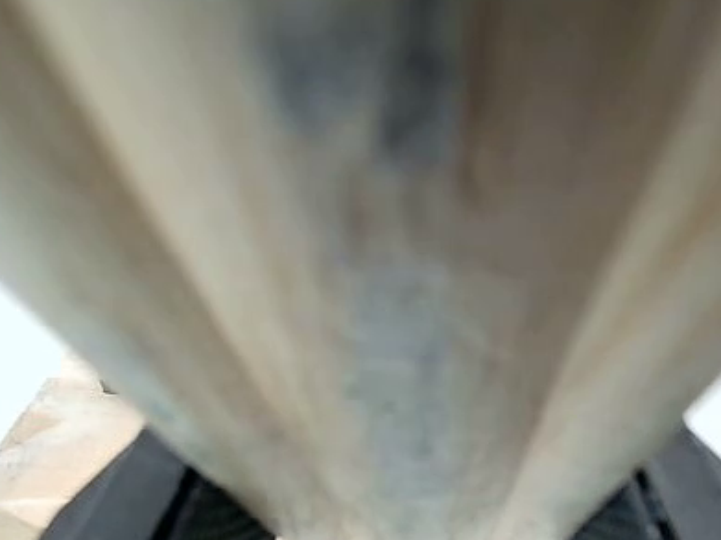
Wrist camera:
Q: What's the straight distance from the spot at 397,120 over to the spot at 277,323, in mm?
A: 22mm
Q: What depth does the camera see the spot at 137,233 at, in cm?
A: 4.7cm
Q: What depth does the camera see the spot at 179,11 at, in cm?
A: 3.6cm
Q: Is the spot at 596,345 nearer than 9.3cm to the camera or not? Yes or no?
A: Yes
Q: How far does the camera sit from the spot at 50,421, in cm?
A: 25.6cm
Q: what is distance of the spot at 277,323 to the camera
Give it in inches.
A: 2.0in
